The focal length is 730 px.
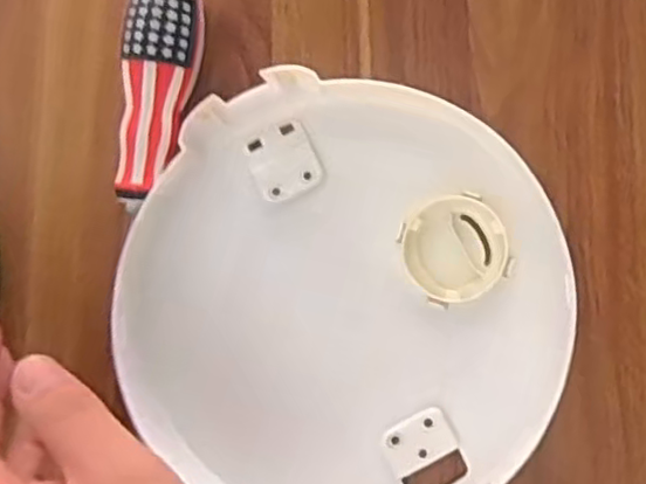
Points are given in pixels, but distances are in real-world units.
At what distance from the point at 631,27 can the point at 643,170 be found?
0.252 ft

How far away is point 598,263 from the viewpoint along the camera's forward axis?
13.49 inches

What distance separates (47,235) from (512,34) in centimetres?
26.0

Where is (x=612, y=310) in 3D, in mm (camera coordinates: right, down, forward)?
(140, 34, 340)

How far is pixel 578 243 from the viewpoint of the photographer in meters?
0.344

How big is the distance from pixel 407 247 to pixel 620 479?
0.147m

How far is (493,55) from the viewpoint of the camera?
362mm

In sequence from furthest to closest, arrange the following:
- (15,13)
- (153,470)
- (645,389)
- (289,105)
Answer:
(15,13) > (289,105) > (645,389) > (153,470)

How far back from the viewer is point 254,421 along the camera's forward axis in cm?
36.8

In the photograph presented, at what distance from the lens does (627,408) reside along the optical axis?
335 mm

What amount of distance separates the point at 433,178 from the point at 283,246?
0.082m

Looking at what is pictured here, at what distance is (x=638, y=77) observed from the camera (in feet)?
1.136

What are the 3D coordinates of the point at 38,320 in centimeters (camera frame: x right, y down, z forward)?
(-13.2, 3.6, 39.3)

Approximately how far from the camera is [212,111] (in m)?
0.366

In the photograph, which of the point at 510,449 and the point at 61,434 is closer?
the point at 61,434

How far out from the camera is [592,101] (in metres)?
0.351

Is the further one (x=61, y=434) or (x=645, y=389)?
(x=645, y=389)

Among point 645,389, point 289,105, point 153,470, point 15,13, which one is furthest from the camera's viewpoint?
point 15,13

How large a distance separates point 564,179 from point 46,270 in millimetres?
264

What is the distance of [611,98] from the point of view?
1.144 ft

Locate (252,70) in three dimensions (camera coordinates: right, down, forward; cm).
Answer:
(-3.5, -9.1, 39.0)

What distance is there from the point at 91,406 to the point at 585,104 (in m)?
0.257

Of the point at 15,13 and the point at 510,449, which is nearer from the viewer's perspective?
the point at 510,449
